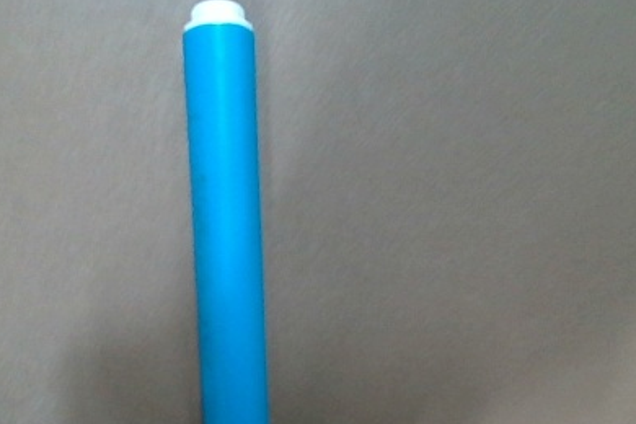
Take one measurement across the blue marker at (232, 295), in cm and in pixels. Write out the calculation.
Real size ≈ 1.4 cm
Edge pixels: (197, 297), (264, 294)
Size in pixels = √((264 - 197)² + (297 - 294)²) = 67 px
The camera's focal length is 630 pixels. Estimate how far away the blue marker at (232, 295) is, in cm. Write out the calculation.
Depth = focal length · real size / size in pixels = 630 · 1.4 / 67 = 13.2 cm
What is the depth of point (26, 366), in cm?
14.8
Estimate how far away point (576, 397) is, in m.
0.162
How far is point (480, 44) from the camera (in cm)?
15.0
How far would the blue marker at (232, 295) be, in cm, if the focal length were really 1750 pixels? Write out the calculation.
Depth = focal length · real size / size in pixels = 1750 · 1.4 / 67 = 36.6 cm
